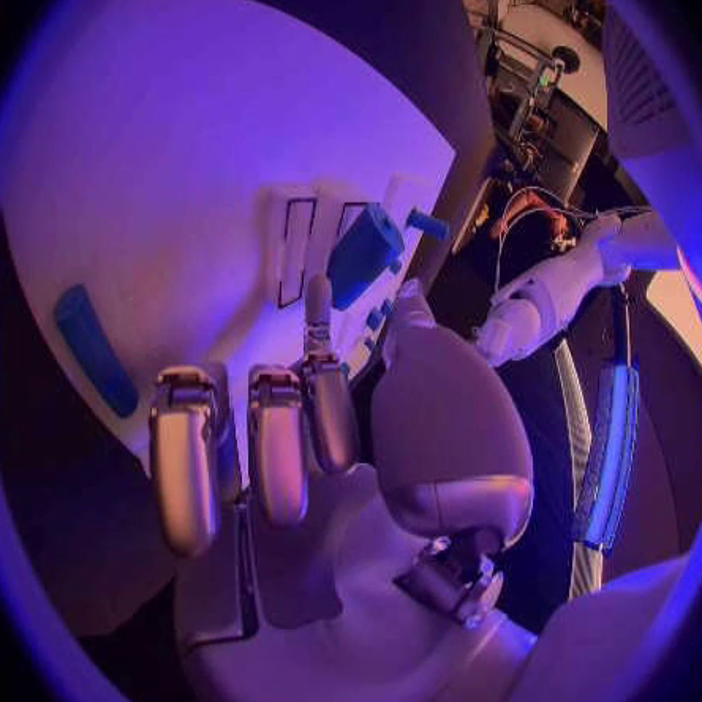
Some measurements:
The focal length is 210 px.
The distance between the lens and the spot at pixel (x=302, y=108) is 72 mm.
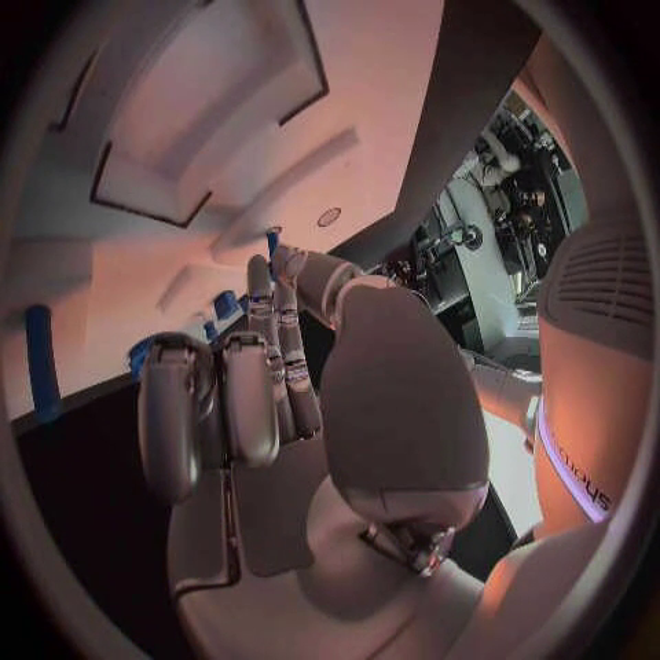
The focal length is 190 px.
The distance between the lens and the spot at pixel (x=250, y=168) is 71 mm.
